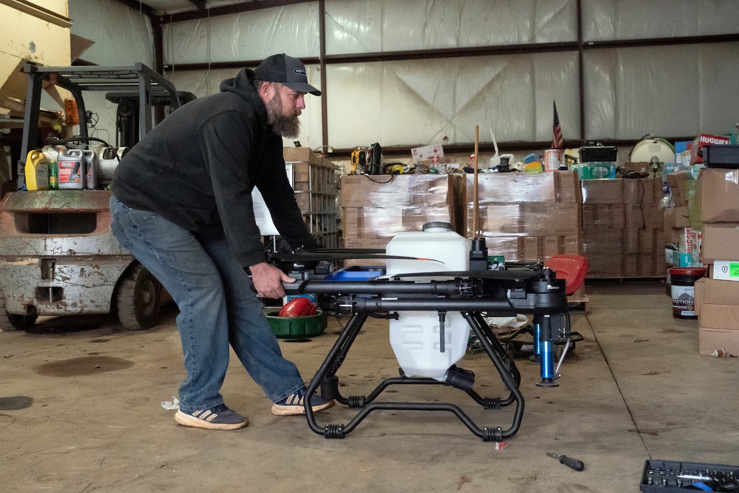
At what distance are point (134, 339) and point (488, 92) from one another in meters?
8.09

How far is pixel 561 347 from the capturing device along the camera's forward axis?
3.97 metres

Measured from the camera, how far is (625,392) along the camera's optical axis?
3125 millimetres

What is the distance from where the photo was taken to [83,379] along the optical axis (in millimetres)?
3685

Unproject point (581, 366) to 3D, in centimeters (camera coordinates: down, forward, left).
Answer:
(66, 368, -117)

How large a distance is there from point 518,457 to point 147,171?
177 centimetres

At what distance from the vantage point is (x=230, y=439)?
2.65 metres

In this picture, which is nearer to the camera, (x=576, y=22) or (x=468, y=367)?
(x=468, y=367)

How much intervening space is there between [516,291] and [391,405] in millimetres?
677

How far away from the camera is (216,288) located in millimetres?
2724

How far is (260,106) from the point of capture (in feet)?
8.76

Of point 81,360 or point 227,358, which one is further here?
point 81,360

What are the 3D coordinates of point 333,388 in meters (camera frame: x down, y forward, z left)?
(0.59, 2.86, 0.15)

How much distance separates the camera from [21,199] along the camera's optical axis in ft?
16.0

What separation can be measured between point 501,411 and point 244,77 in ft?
5.72

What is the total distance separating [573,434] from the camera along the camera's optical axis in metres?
2.54

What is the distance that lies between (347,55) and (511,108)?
3.01 m

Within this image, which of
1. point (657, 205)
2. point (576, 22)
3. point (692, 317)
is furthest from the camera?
point (576, 22)

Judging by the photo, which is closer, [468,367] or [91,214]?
[468,367]

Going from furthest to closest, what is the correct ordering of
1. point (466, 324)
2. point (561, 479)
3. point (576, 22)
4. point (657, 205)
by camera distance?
point (576, 22)
point (657, 205)
point (466, 324)
point (561, 479)

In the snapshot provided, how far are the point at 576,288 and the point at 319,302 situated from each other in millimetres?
1208

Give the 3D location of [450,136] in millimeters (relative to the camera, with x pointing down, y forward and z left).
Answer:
(-1878, 11390, -1387)

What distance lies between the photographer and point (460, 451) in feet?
7.88
